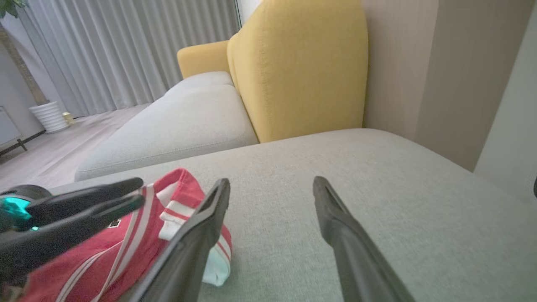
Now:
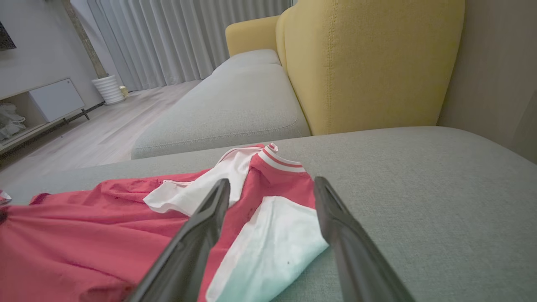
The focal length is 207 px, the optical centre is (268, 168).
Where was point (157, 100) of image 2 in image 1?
[106, 124]
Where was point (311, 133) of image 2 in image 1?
[258, 142]
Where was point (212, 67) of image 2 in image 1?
[165, 89]
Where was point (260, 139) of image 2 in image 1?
[209, 151]
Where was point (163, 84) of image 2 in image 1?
[113, 108]
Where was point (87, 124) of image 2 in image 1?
[25, 155]
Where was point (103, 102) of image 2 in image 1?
[43, 131]
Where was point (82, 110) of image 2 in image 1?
[18, 140]
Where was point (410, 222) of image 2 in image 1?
hidden
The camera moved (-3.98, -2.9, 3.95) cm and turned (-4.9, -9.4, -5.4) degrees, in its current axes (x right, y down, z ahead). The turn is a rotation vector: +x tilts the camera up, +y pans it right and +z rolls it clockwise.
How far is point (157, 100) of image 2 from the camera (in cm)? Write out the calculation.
In image 1: (106, 124)
Lens distortion: small
Without the rotation = (106, 124) rotated by (4.9, 9.4, 5.4) degrees = (157, 98)
Disparity in y = 98 - 100 = -2 px, too small to triangulate
Estimated depth: about 276.0 cm
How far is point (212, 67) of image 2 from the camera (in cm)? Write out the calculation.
In image 1: (165, 89)
Lens distortion: small
Without the rotation = (165, 89) rotated by (4.9, 9.4, 5.4) degrees = (210, 66)
Disparity in x = 210 - 212 = -2 px, too small to triangulate
Estimated depth: about 349.8 cm
